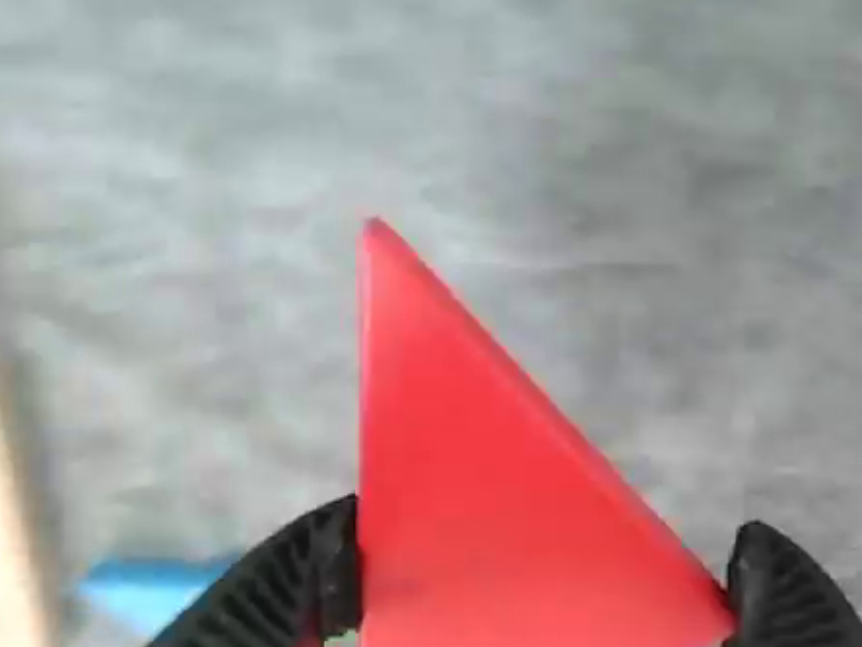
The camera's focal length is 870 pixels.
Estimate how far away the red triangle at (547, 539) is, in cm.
11.6
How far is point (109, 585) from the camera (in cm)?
18.5
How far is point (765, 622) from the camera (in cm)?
10.2
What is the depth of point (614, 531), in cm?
11.1
